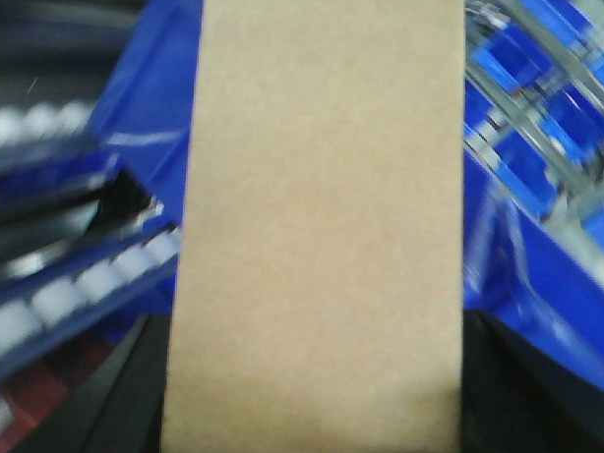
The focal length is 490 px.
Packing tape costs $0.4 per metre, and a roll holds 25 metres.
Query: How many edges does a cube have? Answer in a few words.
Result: Twelve edges
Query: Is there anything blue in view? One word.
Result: Yes
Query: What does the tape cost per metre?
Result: It costs $0.4 per metre.
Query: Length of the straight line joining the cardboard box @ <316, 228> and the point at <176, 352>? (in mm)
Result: 35mm
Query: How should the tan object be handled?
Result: Grip it gently by its sides so that it doesn't get crushed or dented.
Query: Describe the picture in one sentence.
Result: A plain tan, cardboard-like object fills the middle of the view, held between dark gripper parts, with blurry blue containers and rows of white round items behind it.
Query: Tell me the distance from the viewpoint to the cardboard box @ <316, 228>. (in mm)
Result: 93mm
